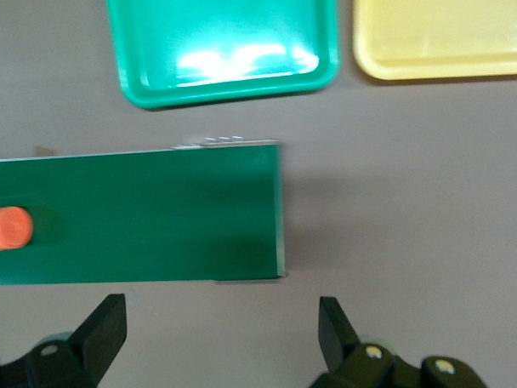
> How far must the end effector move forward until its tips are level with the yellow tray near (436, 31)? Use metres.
about 0.233 m
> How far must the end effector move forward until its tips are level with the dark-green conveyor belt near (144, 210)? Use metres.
about 0.202 m
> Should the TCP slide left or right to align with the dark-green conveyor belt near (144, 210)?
left
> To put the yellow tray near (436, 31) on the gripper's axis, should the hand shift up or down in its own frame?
up
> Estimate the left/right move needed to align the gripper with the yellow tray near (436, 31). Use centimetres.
right by 23.0 cm
